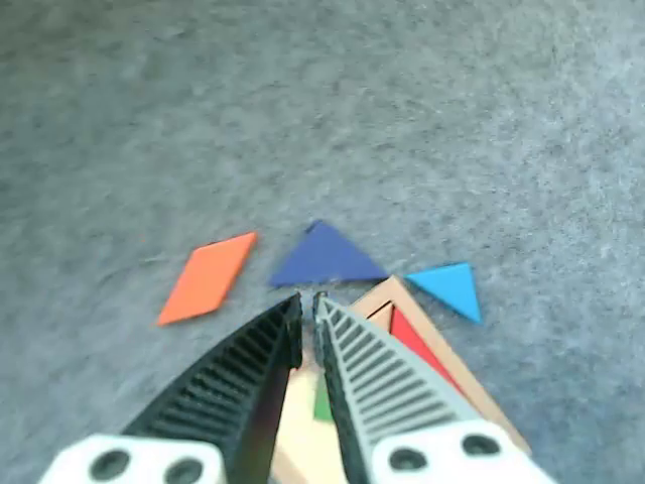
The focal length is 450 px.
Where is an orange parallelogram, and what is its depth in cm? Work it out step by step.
Pixel: (207, 277)
Endpoints: (185, 267), (228, 290)
Apparent span = √((228 − 185)² + (290 − 267)²) = 49 px
Physical span ≈ 2.7 cm
Distance from the camera = focal length × physical span / apparent span = 450 × 2.7 / 49 = 24.8 cm
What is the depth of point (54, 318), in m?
0.26
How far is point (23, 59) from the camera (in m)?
0.26
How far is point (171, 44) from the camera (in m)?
0.25
